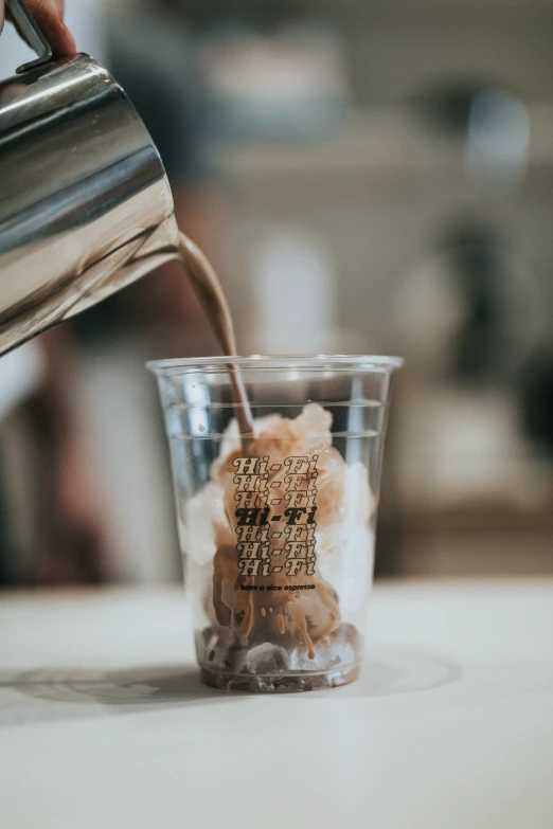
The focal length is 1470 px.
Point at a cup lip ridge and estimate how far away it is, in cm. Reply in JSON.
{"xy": [278, 362], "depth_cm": 52.1}
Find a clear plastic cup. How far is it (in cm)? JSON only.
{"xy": [279, 511], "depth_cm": 51.8}
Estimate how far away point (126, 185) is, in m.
0.506
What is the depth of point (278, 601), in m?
0.516
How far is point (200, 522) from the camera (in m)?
0.540
